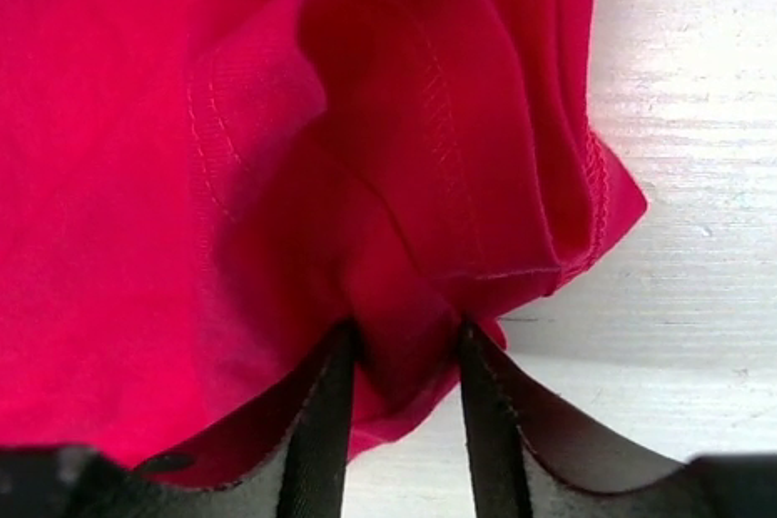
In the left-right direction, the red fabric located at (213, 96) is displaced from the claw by 4 cm to the left.
